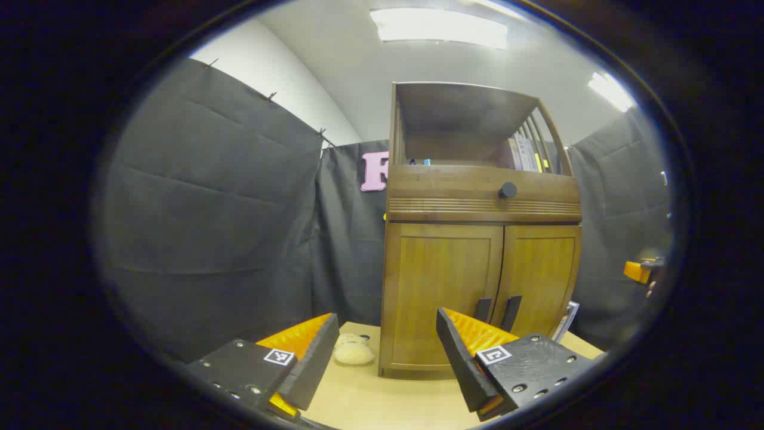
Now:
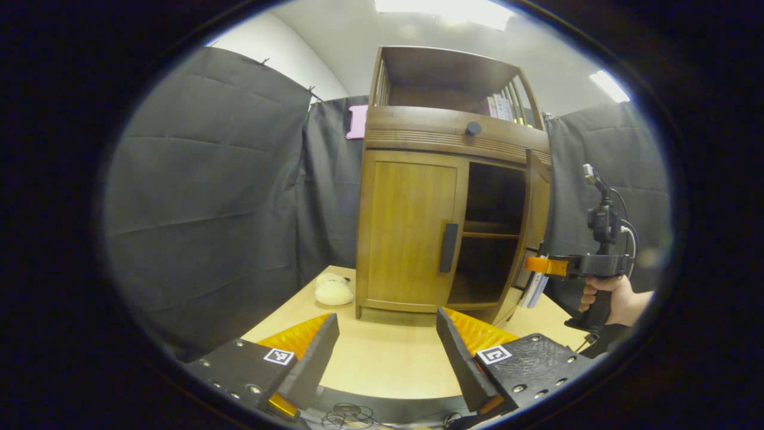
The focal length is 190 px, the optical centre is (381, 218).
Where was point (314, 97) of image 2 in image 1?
[325, 141]
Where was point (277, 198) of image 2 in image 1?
[291, 253]
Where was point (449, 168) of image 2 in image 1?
[483, 240]
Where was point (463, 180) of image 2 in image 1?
[497, 250]
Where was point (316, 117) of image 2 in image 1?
[328, 164]
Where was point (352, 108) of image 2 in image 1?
[365, 156]
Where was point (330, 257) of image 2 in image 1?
[348, 314]
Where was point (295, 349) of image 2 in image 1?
on the gripper
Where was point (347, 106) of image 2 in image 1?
[360, 152]
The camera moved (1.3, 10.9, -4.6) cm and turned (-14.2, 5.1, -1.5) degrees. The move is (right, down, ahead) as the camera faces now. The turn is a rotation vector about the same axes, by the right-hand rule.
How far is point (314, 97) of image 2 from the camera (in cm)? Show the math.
In image 1: (325, 141)
Lens distortion: too large to triangulate
Depth: about 129.2 cm
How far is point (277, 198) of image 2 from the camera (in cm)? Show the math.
In image 1: (291, 253)
Lens distortion: too large to triangulate
Depth: about 107.1 cm
